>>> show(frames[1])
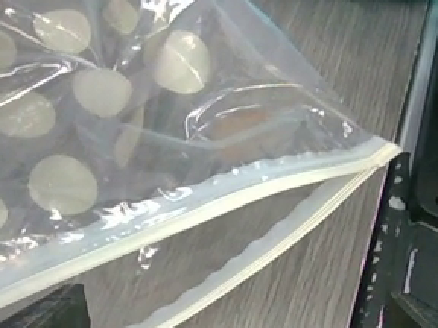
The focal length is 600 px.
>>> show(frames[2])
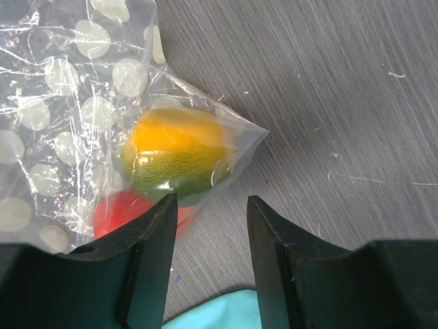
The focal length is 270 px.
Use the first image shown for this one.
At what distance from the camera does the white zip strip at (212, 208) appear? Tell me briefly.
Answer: Roughly 18.1 cm.
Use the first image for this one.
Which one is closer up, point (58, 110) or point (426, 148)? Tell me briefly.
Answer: Point (58, 110) is the nearer one.
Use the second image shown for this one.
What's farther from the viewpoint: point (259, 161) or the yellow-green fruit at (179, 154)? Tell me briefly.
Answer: I think point (259, 161).
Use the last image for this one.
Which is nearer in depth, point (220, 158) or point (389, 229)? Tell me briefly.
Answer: Point (220, 158) is in front.
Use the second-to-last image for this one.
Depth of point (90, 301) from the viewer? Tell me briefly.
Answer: Point (90, 301) sits about 23.6 cm away.
